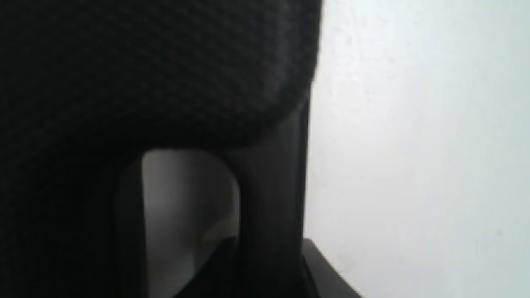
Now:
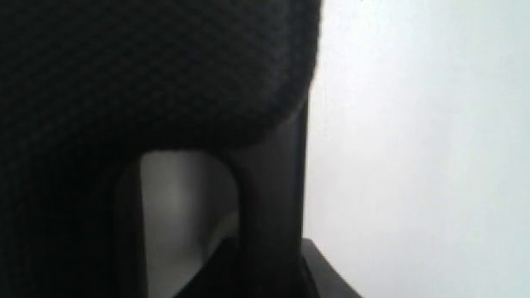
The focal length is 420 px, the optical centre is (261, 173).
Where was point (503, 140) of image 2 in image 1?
out of view
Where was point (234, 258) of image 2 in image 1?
on the gripper
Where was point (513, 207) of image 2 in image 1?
out of view
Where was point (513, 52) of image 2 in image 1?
out of view
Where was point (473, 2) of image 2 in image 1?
out of view
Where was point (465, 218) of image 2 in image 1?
out of view
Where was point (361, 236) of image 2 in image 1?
[526, 228]
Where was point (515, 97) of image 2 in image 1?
out of view
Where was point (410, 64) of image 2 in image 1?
out of view
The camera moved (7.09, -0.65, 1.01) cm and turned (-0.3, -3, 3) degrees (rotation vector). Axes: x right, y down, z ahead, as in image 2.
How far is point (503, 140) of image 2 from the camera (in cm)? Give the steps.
Same point in image 1: out of view, so can't triangulate
Depth by eye ≈ 13.1 cm
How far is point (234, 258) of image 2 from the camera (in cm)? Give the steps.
Same point in image 1: it moves with the camera, so can't triangulate
Depth by eye ≈ 9.9 cm
